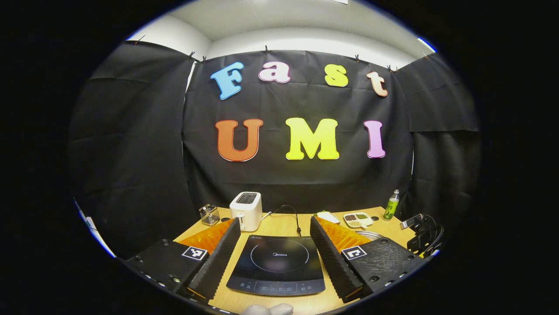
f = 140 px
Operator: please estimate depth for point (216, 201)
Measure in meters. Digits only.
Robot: 0.839
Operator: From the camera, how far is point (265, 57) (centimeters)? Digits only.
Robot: 77.1
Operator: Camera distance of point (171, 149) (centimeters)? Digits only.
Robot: 66.9
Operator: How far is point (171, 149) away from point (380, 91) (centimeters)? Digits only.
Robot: 156.0
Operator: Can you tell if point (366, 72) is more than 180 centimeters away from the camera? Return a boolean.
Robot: False
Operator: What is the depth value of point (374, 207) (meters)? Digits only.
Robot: 0.797
